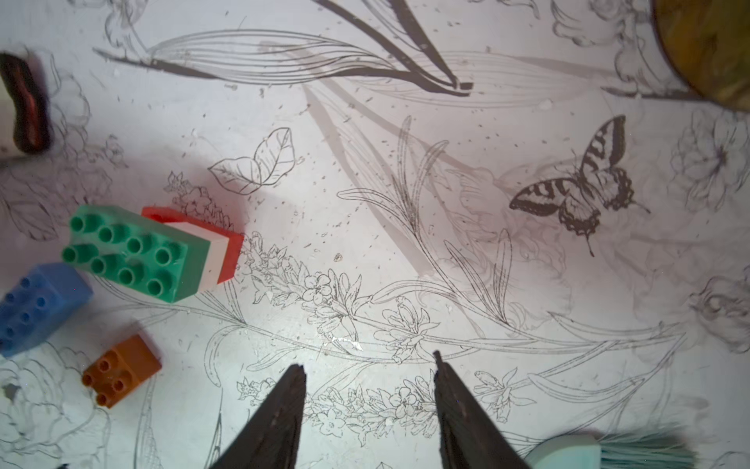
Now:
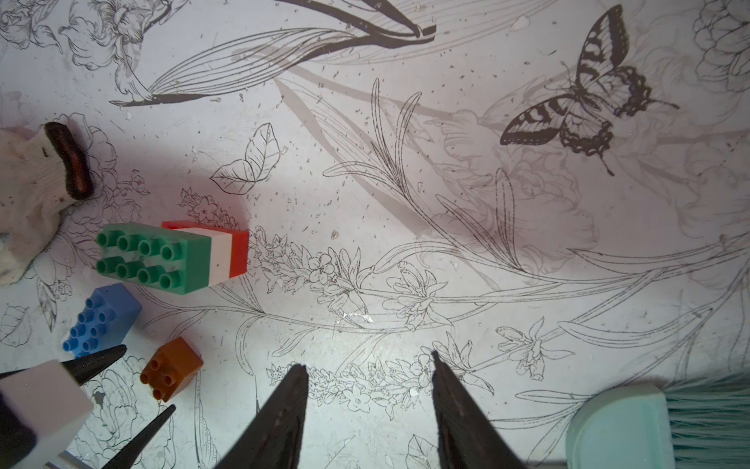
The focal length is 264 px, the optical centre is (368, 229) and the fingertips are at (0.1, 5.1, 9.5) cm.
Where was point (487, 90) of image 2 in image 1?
[506, 156]
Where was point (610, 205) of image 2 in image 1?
[587, 281]
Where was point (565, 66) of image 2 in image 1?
[574, 153]
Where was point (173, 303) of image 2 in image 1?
[135, 296]
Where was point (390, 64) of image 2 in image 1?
[424, 106]
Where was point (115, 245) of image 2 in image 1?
[93, 233]
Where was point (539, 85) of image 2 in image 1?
[550, 164]
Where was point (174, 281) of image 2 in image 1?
[165, 287]
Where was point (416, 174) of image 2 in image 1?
[430, 216]
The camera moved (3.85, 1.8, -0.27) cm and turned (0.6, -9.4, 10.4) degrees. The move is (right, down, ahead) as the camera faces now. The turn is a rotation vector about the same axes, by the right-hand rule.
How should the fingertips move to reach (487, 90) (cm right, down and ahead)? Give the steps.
In image 1: (506, 156)
Lens distortion: small
With the camera's turn undone = (506, 156) rotated by (-0.6, 9.4, -10.4) degrees = (548, 121)
Disparity in x = 548 - 487 = 61 px
Pixels from centre = 548 - 368 = 180 px
Depth = (focal length * move right - pixels from centre * move ahead) / disparity = (264 * 3.85 - 180 * (-0.27)) / 61 = (1016.4 - (-48.6)) / 61 = 1065 / 61 = 17.5 cm
Right of the camera: about 7.9 cm
Down from the camera: about -8.5 cm
Offset = (right, down, depth) - fingertips = (7.9, -8.5, 17.5) - (0.1, 5.1, 9.5) = (7.8, -13.6, 8.0) cm
Would closing now pinch that exact spot? no
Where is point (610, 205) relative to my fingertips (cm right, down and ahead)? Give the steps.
In image 1: (587, 281)
Lens distortion: small
With the camera's turn undone = (587, 281) rotated by (-0.6, 9.4, -10.4) degrees = (681, 241)
Disparity in x = 681 - 610 = 71 px
Pixels from centre = 681 - 368 = 313 px
Depth = (focal length * move right - pixels from centre * move ahead) / disparity = (264 * 3.85 - 313 * (-0.27)) / 71 = (1016.4 - (-84.51)) / 71 = 1100.91 / 71 = 15.5 cm
Right of the camera = (x - centre x) * depth / focal length = (610 - 368) * 15.5 / 264 = 14.2 cm
Down from the camera = (y - centre y) * depth / focal length = (205 - 229) * 15.5 / 264 = -1.4 cm
Offset = (right, down, depth) - fingertips = (14.2, -1.4, 15.5) - (0.1, 5.1, 9.5) = (14.1, -6.5, 6.0) cm
Would closing now pinch that exact spot? no
